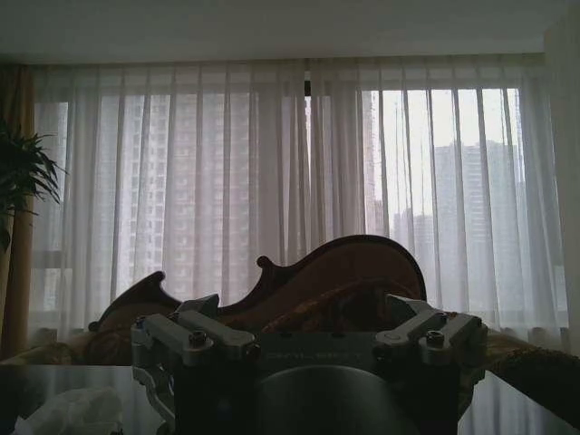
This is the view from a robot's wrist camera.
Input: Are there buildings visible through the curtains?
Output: Yes, tall buildings can be seen through the sheer curtains.
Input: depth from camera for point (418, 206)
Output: ~2.42 m
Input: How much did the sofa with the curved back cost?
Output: Can't tell from the photo.
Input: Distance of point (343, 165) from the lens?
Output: ~2.48 m
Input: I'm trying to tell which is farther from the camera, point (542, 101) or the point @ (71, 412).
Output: point (542, 101)
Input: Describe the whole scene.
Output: A dim room is backlit by a wide window covered with sheer white curtains, with high-rise buildings outside. In front of the window is a sofa with a curved, dark carved back, and a plant hangs into view on the left. A gripper with two metal jaws is in the foreground above a dark, shiny surface.
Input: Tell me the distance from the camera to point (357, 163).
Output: ~2.48 m
